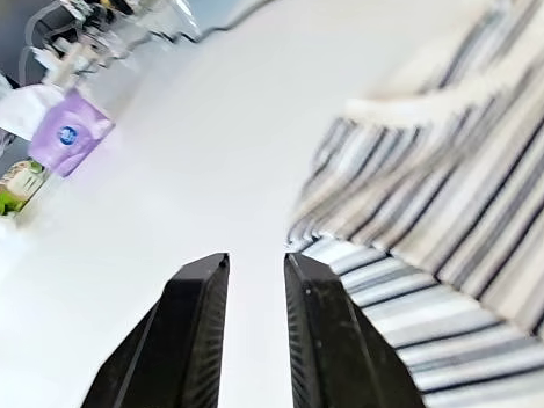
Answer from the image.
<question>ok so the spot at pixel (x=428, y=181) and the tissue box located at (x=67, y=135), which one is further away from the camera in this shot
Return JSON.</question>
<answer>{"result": "tissue box located at (x=67, y=135)"}</answer>
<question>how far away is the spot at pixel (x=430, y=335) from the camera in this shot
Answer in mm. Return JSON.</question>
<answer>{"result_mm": 130}</answer>
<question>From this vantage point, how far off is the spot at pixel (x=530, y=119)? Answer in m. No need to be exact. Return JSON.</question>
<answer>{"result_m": 0.16}</answer>
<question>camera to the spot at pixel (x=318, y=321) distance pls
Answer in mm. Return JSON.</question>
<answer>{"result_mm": 63}</answer>
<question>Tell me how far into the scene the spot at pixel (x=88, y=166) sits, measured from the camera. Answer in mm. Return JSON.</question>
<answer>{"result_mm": 506}</answer>
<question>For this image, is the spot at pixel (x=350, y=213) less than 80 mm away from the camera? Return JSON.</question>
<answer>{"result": false}</answer>
